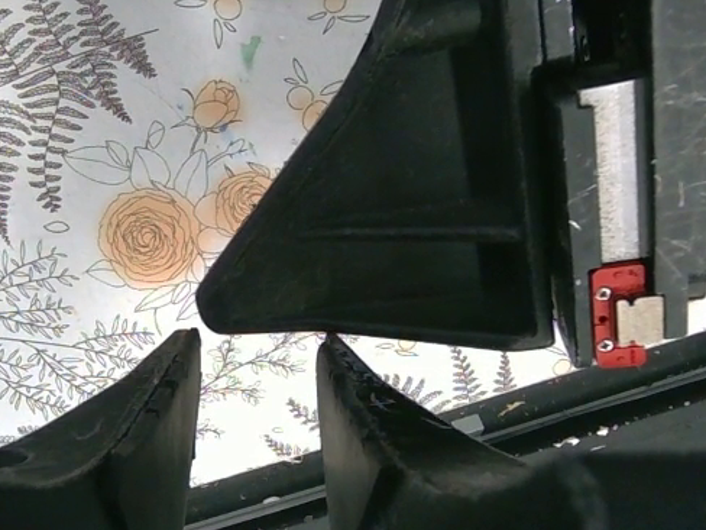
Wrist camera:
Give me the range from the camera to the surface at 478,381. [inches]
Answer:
11.3
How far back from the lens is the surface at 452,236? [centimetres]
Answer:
11.9
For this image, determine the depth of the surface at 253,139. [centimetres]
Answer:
23.6
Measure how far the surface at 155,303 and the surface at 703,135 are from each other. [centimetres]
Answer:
20.1
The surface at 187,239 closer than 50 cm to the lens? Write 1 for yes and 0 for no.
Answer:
1
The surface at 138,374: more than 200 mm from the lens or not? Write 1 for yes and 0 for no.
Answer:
0
